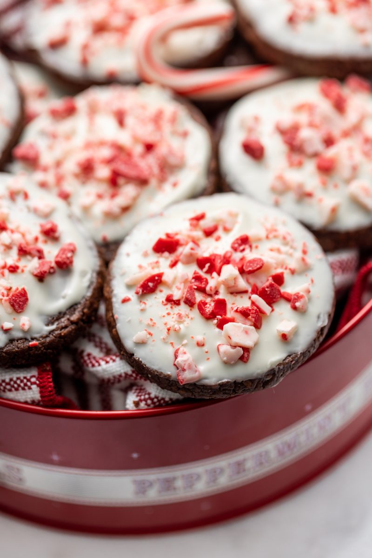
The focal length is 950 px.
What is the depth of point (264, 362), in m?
0.26
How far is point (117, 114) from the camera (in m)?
0.32
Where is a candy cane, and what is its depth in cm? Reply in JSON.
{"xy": [198, 77], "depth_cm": 33.5}
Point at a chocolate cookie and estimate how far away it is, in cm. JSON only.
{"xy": [218, 295], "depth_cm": 26.8}
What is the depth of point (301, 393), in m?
0.29
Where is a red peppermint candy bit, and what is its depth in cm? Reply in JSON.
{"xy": [129, 169], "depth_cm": 30.3}
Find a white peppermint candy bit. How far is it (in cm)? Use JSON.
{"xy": [186, 366], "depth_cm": 25.8}
